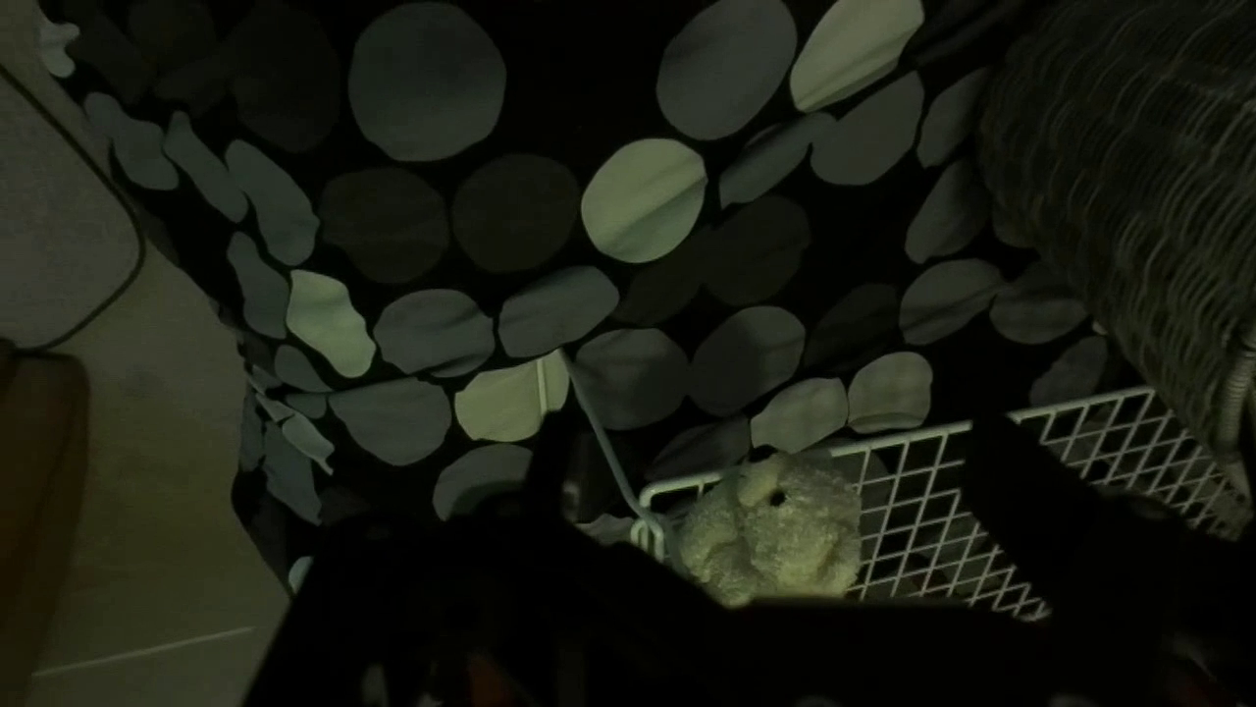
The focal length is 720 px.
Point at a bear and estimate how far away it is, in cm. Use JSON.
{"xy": [775, 535], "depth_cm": 35.5}
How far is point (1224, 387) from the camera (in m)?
0.313
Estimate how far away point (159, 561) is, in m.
1.594
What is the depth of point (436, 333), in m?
0.476
